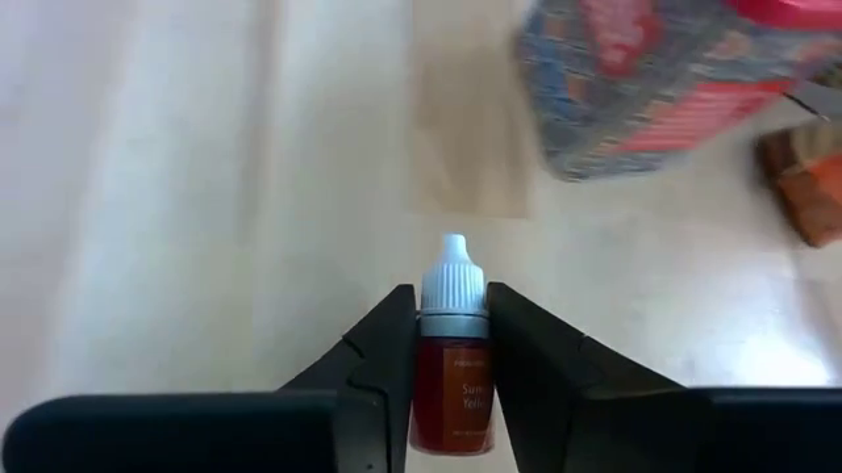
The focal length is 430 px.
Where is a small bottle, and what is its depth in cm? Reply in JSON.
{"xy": [451, 431], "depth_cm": 8.7}
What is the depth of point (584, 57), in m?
0.12
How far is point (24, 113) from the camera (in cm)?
12.4
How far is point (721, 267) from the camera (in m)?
0.15
